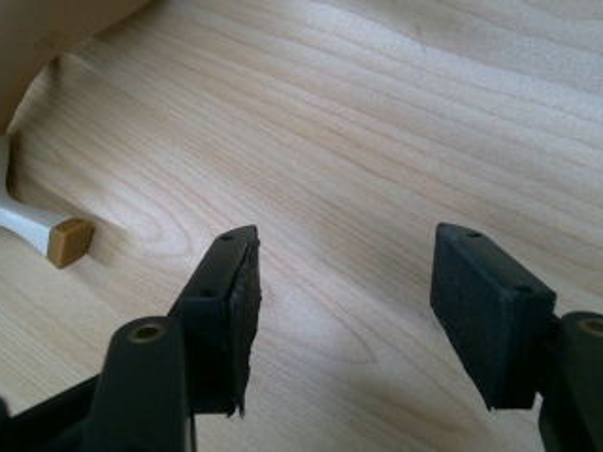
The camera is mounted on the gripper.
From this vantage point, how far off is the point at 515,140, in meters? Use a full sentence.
From the lens, the point at 515,140 is about 0.124 m away.
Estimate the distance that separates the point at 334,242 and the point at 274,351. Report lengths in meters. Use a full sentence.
The distance from the point at 334,242 to the point at 274,351 is 0.044 m.
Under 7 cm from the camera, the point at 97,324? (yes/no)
No.
